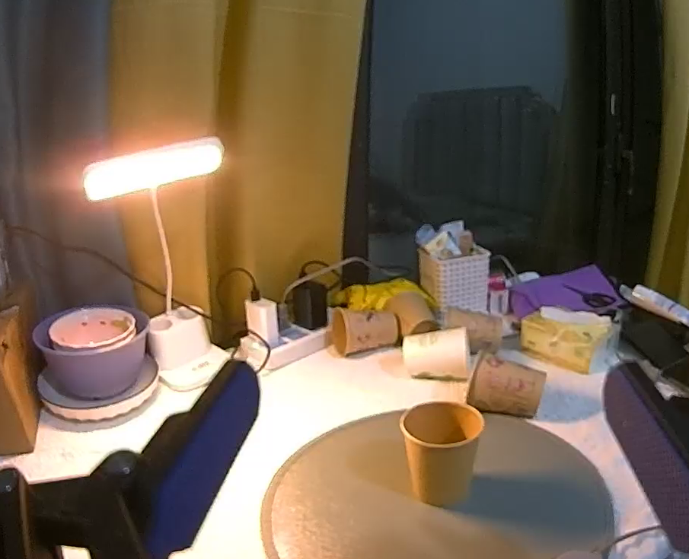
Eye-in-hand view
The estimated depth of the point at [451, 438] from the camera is 39.8 centimetres.
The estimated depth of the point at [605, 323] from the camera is 56.1 centimetres.
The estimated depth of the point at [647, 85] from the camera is 102.2 centimetres.
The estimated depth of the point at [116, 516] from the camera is 6.6 centimetres.
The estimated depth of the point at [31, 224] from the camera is 51.5 centimetres.
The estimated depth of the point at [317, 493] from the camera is 40.0 centimetres.
